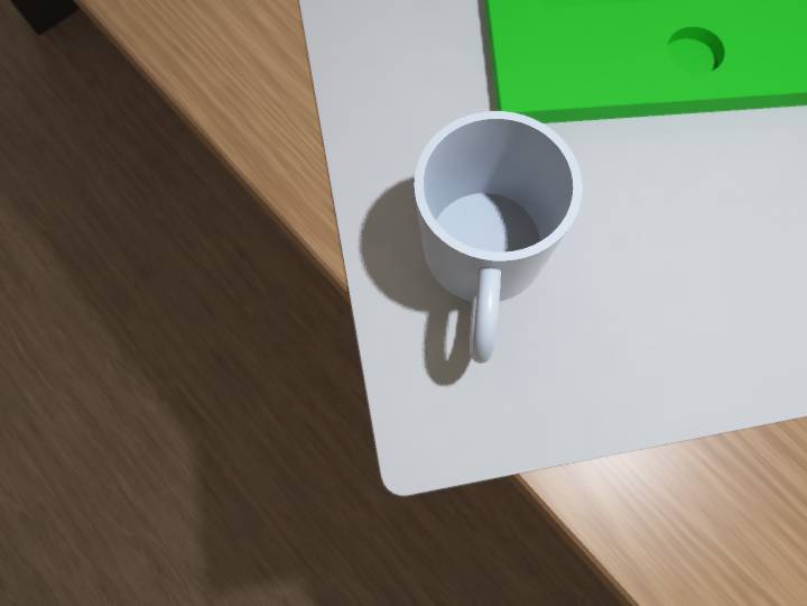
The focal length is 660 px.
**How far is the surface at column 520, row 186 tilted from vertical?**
3°.

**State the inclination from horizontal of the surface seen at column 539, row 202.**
87°.

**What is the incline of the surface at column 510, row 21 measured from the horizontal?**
0°.

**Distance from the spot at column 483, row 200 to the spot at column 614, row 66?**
108 millimeters.

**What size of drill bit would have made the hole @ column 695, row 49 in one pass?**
32 millimeters.

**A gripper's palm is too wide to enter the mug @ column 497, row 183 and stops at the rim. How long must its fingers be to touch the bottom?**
65 millimeters.

